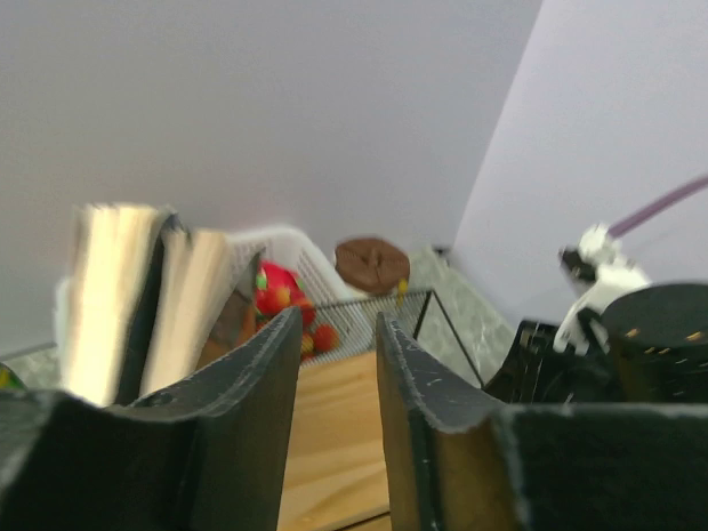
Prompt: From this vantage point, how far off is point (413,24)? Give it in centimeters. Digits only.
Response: 56.5

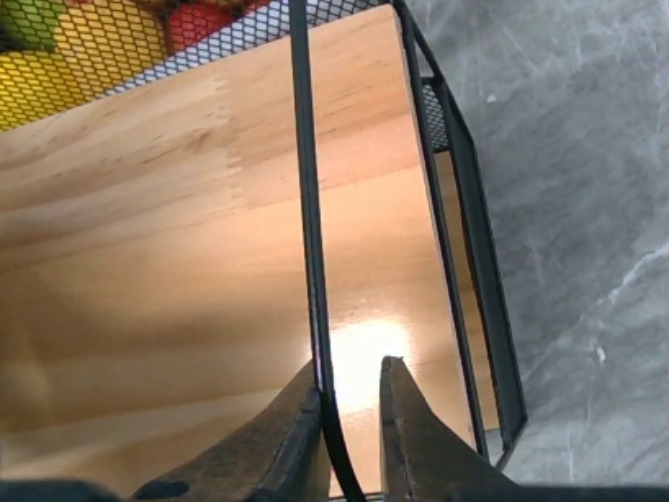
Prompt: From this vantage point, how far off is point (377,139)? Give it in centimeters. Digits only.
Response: 20.3

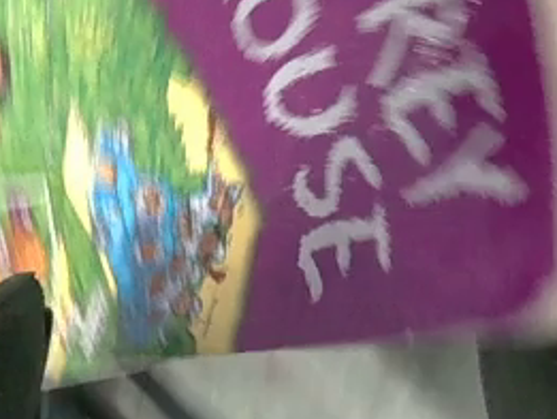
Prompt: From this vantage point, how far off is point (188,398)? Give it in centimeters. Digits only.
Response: 21.6

